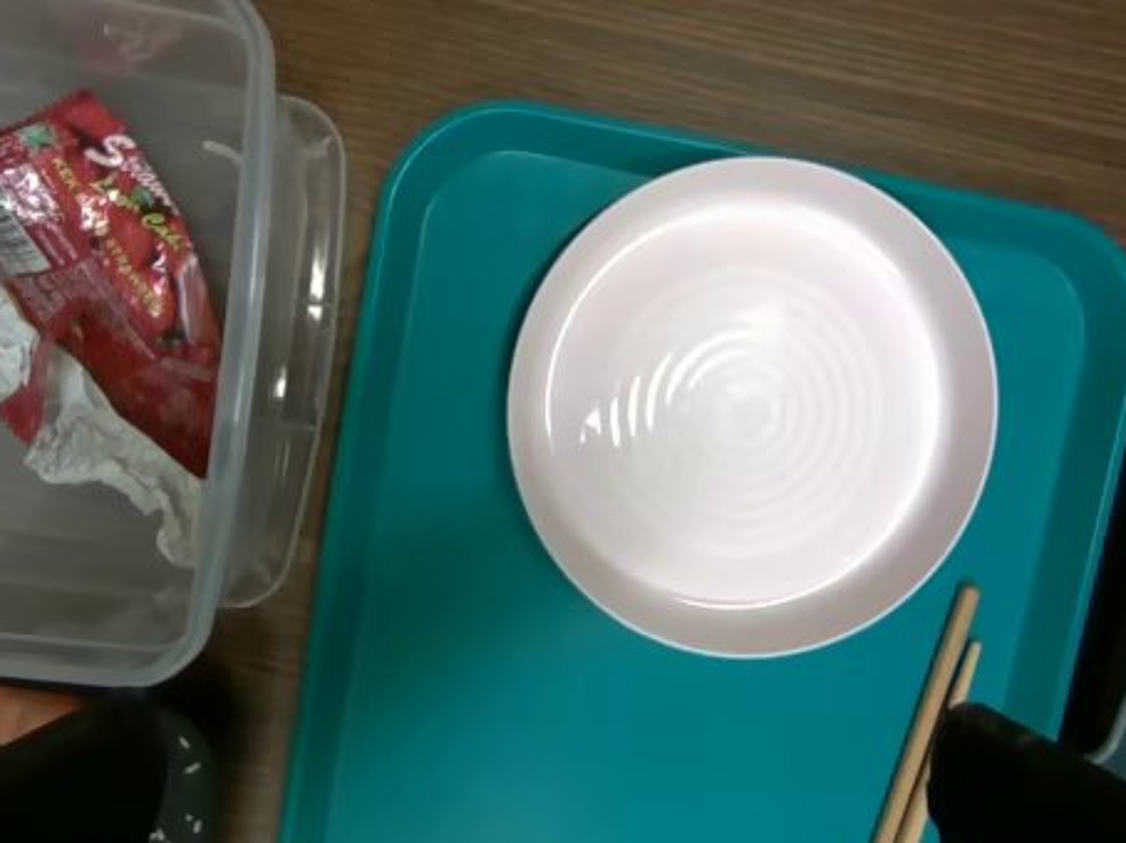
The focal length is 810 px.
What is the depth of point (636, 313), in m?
0.309
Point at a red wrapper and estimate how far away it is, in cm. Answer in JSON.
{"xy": [60, 197], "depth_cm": 27.1}
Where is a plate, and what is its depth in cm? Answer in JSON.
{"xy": [755, 397], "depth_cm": 31.6}
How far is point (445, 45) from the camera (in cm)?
30.3
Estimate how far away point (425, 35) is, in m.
0.303
